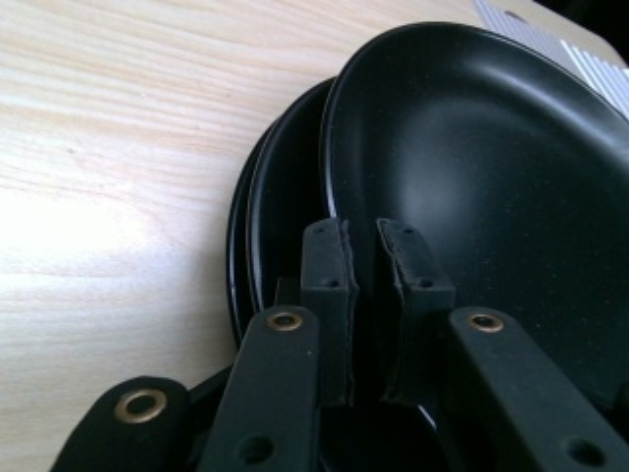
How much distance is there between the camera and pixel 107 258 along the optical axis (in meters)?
0.13

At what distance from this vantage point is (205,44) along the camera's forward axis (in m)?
0.20

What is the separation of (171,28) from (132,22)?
0.02 metres

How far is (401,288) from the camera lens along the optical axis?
0.08 meters

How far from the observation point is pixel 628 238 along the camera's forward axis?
0.684 feet

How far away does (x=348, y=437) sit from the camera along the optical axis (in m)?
0.09

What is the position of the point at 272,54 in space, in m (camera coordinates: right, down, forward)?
(-0.022, -0.093, 0.219)

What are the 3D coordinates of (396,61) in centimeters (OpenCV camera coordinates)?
(3.5, -7.5, 18.4)

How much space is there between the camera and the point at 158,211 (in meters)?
0.15

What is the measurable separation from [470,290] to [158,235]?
12.0cm

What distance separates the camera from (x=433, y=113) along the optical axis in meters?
0.20

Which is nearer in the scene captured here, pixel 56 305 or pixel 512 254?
pixel 56 305

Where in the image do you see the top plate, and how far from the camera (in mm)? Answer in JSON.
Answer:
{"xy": [515, 185], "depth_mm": 204}

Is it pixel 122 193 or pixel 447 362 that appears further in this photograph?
pixel 122 193

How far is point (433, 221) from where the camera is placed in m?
0.17

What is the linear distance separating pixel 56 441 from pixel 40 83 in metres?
0.12

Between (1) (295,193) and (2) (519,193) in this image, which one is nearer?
(1) (295,193)

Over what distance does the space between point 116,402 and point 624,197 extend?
0.815 feet
